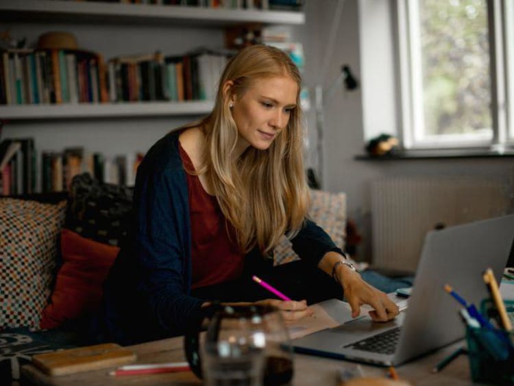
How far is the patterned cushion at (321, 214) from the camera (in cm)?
266.4
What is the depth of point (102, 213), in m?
2.250
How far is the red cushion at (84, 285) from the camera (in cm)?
214.5
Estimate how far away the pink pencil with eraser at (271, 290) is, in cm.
120.0
